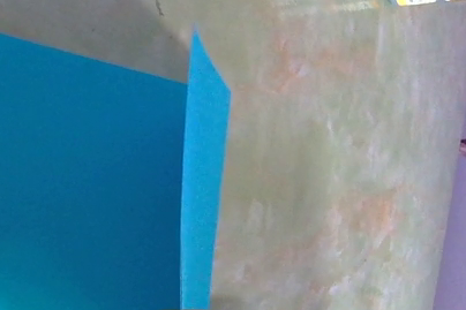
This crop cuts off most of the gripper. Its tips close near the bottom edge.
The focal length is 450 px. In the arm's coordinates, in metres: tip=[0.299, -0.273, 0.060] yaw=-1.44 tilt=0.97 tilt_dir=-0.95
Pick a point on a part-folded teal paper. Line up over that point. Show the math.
Part-folded teal paper: at (102, 157)
Where the gripper would land: (50, 262)
Offset right in the picture ≈ 0.018 m
Offset up in the picture ≈ 0.028 m
Picture right, in the arm's axes = (cos(yaw), sin(yaw)) = (cos(-1.44), sin(-1.44)) = (0.130, -0.991)
Picture up, in the arm's axes = (-sin(yaw), cos(yaw)) = (0.991, 0.130)
Move = offset right × picture right + offset up × picture up = 0.018 × (0.130, -0.991) + 0.028 × (0.991, 0.130) = (0.030, -0.014) m
New position = tip + move = (0.299, -0.273) + (0.030, -0.014) = (0.329, -0.287) m
Distance to move = √(0.030² + (-0.014)²) = 0.033 m
Lined up before moving (within 0.02 m)? 0.033 ≥ 0.02, so no
